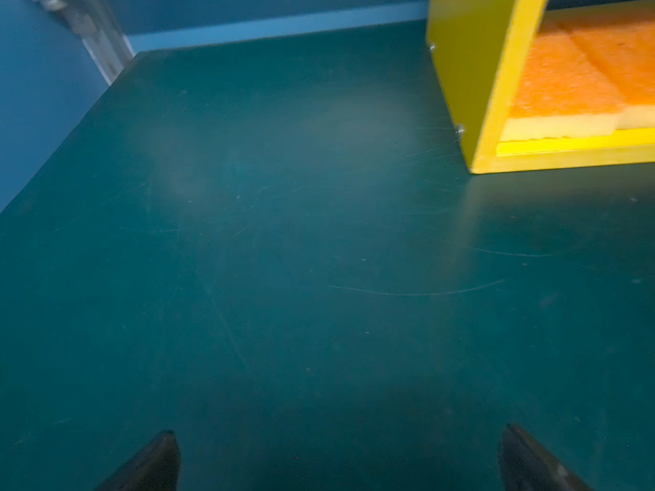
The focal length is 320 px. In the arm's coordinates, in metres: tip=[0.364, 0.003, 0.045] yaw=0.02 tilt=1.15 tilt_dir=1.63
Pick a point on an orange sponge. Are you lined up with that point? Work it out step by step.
Orange sponge: at (569, 103)
Going straight down, the gripper lands at: (344, 458)
Offset right in the picture ≈ 0.134 m
Offset up in the picture ≈ 0.152 m
Picture right, in the arm's axes = (cos(yaw), sin(yaw)) = (cos(0.02), sin(0.02)) = (1.000, 0.020)
Picture up, in the arm's axes = (-sin(yaw), cos(yaw)) = (-0.020, 1.000)
Move = offset right × picture right + offset up × picture up = 0.134 × (1.000, 0.020) + 0.152 × (-0.020, 1.000) = (0.131, 0.155) m
Goal = tip + move = (0.364, 0.003) + (0.131, 0.155) = (0.495, 0.158) m
Length of the move = √(0.131² + 0.155²) = 0.203 m
Lined up (within 0.02 m)? 0.203 ≥ 0.02, so no
